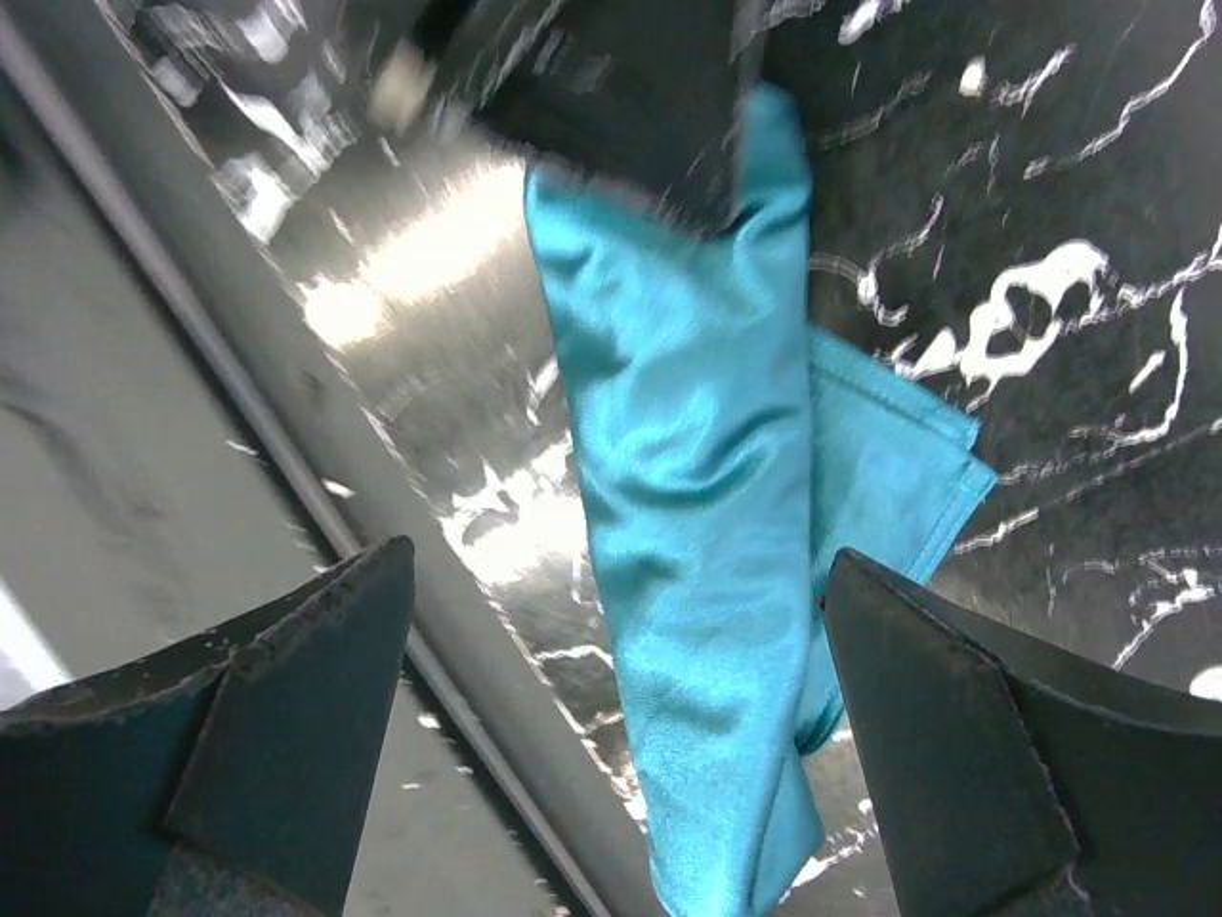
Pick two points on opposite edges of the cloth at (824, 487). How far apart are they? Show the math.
Actual size ≈ 11.1 cm
Opposite edges: (590, 533), (973, 459)
Size in pixels = √((973 − 590)² + (533 − 459)²) = 390 px
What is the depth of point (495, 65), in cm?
12.2
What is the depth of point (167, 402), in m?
0.245
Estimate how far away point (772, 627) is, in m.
0.187
